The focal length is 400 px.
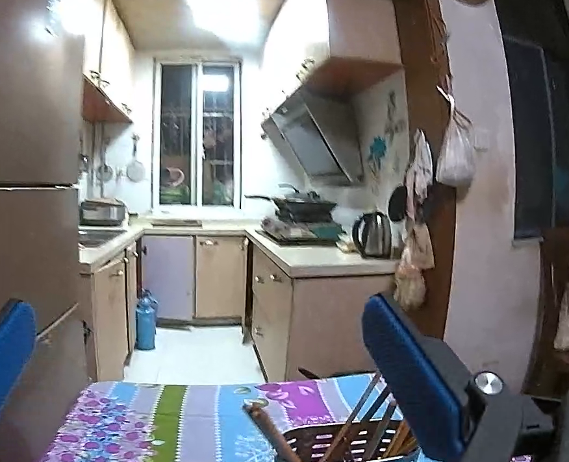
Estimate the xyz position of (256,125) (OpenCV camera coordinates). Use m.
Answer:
(-0.235, -0.924, 3.427)

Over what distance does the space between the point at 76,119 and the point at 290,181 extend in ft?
8.171

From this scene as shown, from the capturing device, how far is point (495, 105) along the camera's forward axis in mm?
1450

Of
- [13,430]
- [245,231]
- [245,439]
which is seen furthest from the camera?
[245,231]

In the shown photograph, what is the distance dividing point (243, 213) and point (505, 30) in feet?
8.518

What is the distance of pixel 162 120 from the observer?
3288 millimetres

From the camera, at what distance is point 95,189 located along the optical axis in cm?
303.9

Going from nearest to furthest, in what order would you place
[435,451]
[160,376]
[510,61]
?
[435,451] < [510,61] < [160,376]

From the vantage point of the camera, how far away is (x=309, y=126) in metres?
2.379

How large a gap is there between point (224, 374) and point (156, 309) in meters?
0.946

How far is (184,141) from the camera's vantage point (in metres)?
3.377

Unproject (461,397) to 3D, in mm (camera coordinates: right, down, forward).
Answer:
(41, 37, 78)

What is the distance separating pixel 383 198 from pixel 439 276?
625 millimetres

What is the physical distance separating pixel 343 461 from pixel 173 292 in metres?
2.723

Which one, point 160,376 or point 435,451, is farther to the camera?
point 160,376

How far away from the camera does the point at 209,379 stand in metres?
2.169

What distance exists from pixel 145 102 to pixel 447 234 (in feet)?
8.946

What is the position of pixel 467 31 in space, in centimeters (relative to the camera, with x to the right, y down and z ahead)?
(81.3, -78.6, 139.5)

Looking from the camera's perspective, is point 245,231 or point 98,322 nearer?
point 98,322

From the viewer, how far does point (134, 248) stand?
2552 mm

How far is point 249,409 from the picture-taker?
0.295 metres

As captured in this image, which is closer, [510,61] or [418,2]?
[418,2]

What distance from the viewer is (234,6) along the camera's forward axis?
2371mm
